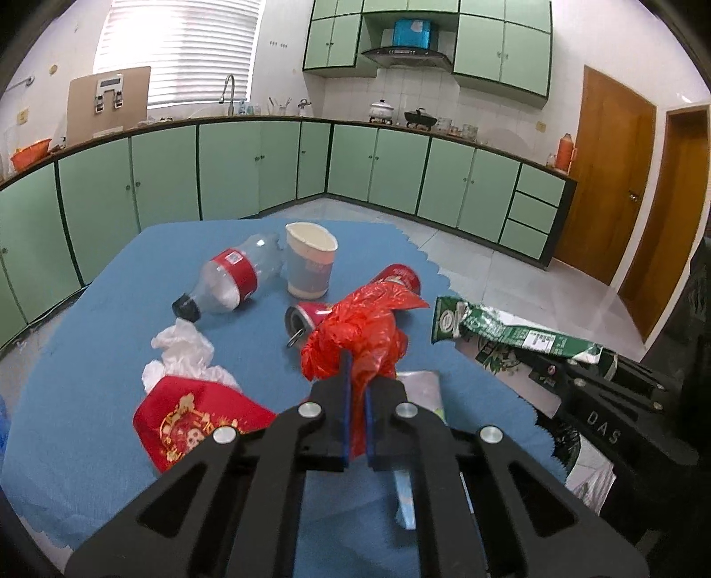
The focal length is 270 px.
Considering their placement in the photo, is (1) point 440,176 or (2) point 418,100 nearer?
(1) point 440,176

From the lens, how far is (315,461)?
66 mm

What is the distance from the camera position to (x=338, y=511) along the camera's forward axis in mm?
137

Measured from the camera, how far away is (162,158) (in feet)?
3.48

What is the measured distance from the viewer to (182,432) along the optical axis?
0.12 metres

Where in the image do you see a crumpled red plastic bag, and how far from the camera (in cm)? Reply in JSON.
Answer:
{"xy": [356, 329], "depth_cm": 12.0}

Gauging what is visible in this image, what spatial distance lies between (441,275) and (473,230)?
1863mm

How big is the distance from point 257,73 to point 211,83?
1.610ft

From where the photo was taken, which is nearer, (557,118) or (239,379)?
(239,379)

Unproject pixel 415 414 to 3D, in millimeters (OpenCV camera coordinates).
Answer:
(17, 38, 76)

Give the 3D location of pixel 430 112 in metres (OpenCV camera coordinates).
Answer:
(0.692, -1.722, 2.166)

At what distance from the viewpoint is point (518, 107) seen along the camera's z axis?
5.701ft

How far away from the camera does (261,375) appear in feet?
0.71

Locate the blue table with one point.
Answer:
(98,338)

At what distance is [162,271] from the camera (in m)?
0.33

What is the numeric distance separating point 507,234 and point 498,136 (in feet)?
3.25

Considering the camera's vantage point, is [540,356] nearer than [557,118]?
Yes

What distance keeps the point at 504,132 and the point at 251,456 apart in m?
2.74

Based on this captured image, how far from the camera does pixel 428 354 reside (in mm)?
260
